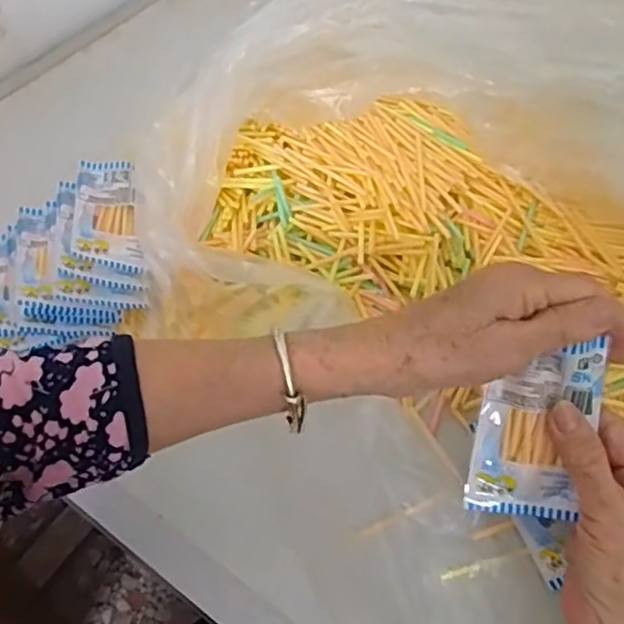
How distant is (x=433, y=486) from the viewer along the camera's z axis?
1.320ft

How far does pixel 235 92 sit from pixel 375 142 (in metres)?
0.112

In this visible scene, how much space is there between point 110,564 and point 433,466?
0.639 metres

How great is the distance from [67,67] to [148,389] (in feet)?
1.671

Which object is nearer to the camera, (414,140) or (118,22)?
(414,140)

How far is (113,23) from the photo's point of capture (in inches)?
27.74

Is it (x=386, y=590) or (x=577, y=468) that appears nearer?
(x=577, y=468)

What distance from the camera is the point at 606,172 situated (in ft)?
1.368

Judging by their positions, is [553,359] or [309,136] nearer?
[553,359]

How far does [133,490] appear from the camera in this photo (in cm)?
40.2

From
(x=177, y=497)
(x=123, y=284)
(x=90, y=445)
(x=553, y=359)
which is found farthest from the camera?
(x=123, y=284)

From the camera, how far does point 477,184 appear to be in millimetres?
501

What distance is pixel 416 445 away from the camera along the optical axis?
41.0 cm

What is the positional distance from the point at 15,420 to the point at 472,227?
0.345 metres

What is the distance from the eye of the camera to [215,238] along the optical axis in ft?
1.568

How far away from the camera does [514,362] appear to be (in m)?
0.302

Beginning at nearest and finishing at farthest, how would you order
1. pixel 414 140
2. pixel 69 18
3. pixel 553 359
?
1. pixel 553 359
2. pixel 414 140
3. pixel 69 18

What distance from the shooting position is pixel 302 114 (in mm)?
523

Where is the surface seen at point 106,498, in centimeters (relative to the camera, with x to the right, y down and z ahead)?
(-12.5, 11.3, 39.6)

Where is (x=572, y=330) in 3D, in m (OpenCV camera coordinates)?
(0.123, 0.009, 0.307)

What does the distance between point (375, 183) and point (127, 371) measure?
25.6cm

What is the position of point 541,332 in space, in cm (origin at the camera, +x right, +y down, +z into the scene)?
(10.7, 1.0, 30.3)

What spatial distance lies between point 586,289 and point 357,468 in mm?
169
